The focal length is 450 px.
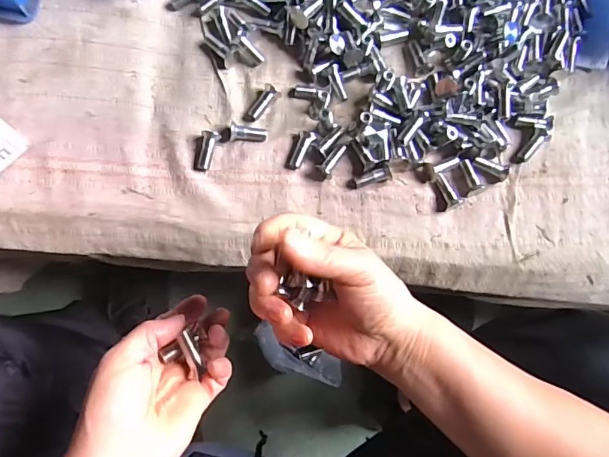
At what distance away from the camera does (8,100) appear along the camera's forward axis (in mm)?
427

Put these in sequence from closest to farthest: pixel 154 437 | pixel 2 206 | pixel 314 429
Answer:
pixel 154 437, pixel 2 206, pixel 314 429

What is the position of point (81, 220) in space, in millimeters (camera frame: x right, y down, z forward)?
(-201, -7, 405)

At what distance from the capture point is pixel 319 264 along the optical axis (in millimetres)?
255

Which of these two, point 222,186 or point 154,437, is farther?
point 222,186

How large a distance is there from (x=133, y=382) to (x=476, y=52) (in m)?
0.425

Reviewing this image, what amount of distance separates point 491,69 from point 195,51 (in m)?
0.298

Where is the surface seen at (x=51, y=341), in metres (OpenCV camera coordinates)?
(-0.240, 0.107, 0.426)

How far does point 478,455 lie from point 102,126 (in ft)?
1.361

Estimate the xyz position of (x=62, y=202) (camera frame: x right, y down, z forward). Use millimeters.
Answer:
(-220, -24, 409)

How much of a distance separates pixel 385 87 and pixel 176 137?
0.676ft

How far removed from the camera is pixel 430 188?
0.444 metres

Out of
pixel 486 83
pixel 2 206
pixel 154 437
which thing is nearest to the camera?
pixel 154 437

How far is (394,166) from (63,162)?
1.023 ft

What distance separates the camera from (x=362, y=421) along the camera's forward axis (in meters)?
0.677

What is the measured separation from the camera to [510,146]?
0.457 meters

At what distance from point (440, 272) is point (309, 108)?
0.685 ft

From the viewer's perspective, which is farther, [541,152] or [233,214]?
[541,152]

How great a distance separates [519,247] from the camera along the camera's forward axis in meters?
0.442

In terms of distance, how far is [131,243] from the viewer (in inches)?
16.53

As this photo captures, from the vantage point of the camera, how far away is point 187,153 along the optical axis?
426 mm

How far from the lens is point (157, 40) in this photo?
448 mm

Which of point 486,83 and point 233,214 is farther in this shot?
point 486,83
